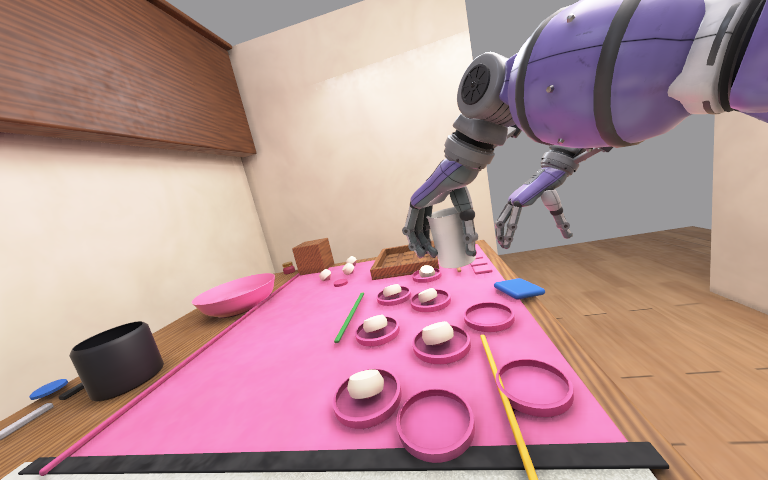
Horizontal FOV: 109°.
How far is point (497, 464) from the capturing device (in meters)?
0.344

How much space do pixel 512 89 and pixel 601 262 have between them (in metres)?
2.989

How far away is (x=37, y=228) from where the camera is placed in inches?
36.10

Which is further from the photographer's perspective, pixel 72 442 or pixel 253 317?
pixel 253 317

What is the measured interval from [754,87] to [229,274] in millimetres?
1970

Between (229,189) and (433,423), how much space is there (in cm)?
190.4

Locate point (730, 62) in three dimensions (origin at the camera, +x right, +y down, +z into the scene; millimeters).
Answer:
(193, -99, 152)

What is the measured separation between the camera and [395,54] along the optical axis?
5.588 ft

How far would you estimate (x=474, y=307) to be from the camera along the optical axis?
0.721m

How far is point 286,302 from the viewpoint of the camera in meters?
1.091

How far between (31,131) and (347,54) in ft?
4.922

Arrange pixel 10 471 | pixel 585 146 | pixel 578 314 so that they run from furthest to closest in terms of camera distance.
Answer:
pixel 578 314 > pixel 10 471 > pixel 585 146

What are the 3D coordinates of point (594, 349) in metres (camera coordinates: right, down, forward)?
(1.153, 0.600, 1.498)

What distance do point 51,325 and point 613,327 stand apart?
2597 mm

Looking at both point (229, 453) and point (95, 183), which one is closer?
point (229, 453)

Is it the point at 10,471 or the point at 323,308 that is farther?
the point at 323,308

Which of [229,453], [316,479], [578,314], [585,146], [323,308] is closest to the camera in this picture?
[585,146]

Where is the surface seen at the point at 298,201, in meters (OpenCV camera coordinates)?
(-0.629, -0.283, 2.013)

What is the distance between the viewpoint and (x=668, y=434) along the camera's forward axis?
1011 millimetres

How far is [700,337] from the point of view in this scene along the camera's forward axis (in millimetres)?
1427

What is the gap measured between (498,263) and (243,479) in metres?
0.953

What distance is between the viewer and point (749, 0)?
14.7 centimetres

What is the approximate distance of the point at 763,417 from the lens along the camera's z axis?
1.001 m
